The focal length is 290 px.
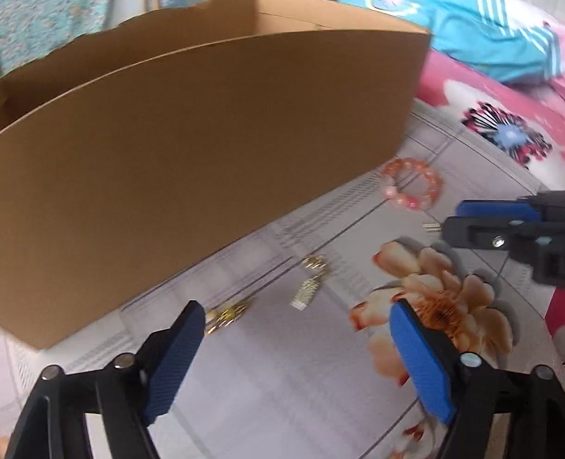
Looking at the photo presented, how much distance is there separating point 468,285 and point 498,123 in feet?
0.762

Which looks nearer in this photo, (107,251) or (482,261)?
(107,251)

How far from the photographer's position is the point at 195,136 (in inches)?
3.91

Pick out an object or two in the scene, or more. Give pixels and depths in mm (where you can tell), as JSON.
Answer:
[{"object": "box", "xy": [158, 158], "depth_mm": 95}, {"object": "bracelet", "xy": [412, 186]}]

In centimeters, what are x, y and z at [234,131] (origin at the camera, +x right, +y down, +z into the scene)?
(-2.0, -4.0, 10.9)

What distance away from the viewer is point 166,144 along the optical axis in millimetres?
93

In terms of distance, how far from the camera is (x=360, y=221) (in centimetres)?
18.2

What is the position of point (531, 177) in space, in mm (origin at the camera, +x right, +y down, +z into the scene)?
(244, -53, 196)

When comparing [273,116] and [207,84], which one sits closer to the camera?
[207,84]

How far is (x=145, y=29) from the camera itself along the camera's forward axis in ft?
0.680

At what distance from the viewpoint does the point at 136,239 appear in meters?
0.115

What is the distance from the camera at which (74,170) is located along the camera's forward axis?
7.5cm

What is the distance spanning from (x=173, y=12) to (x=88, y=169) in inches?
9.61

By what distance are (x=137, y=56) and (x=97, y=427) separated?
12.08 inches

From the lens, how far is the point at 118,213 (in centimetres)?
9.9

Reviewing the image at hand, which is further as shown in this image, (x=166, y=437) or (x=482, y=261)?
(x=482, y=261)

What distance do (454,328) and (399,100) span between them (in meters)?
0.150

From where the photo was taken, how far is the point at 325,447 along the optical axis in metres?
0.099
